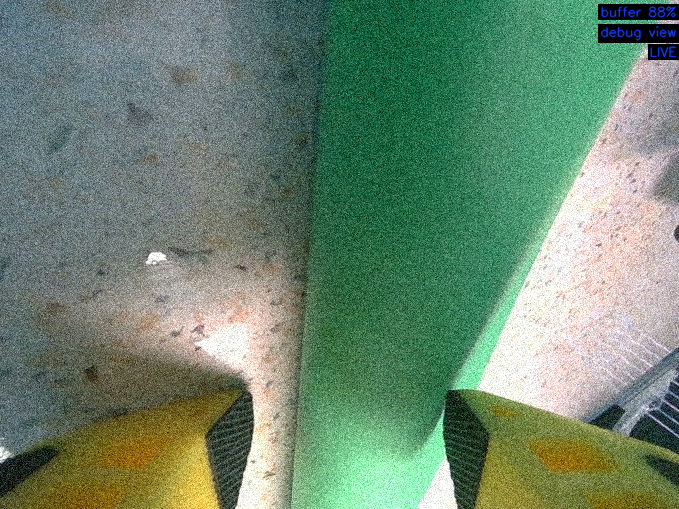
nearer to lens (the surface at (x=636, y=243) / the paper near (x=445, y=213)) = paper near (x=445, y=213)
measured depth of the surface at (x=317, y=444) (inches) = 4.0
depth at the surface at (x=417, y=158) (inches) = 2.4
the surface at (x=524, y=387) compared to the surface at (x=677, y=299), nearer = surface at (x=524, y=387)
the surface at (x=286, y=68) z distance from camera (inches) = 2.3
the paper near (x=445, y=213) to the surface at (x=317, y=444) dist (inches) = 2.6
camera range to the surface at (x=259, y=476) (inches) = 4.5
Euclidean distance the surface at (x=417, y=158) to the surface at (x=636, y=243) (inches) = 6.7
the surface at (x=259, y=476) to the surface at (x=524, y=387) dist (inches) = 5.9
